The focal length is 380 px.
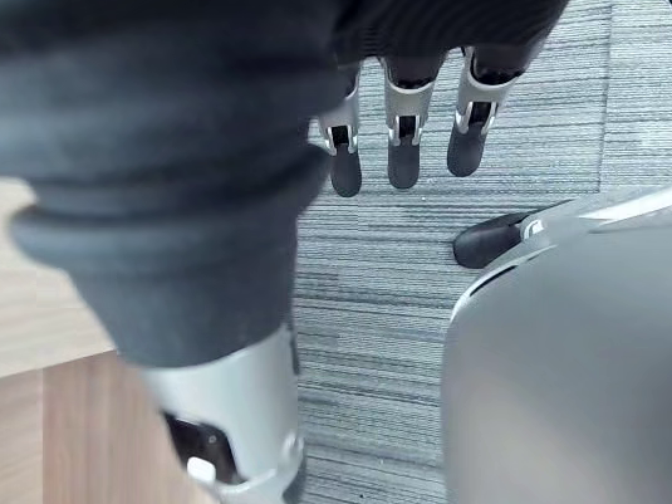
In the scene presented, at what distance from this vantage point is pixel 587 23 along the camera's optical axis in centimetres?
53.1

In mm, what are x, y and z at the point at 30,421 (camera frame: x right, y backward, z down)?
(-559, -699, 311)

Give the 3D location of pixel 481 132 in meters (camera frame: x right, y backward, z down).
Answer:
(0.062, -0.162, -0.051)

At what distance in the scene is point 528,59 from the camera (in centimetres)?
10.4

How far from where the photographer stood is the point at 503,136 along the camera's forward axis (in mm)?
563

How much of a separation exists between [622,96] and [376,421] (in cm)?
59.8

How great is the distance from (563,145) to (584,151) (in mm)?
29

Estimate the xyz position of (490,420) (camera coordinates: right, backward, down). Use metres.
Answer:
(0.046, -0.112, 0.051)

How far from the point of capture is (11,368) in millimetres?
346

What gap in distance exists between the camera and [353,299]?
24.72 inches

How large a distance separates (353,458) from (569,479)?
0.61 metres

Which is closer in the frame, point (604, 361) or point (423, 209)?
point (604, 361)

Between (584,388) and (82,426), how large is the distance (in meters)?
0.86

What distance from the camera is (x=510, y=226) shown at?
525 mm

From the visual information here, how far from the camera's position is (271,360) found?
2.43 inches

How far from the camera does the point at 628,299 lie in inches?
4.38

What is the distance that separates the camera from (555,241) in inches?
6.76

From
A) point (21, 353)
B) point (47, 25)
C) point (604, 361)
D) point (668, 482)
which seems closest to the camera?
point (47, 25)

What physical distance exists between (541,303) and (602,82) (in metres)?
0.56

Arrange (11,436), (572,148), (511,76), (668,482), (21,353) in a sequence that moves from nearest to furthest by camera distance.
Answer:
1. (668,482)
2. (511,76)
3. (21,353)
4. (572,148)
5. (11,436)

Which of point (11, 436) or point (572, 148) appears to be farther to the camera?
point (11, 436)

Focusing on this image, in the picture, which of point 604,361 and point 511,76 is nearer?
point 604,361

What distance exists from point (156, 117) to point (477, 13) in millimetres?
56
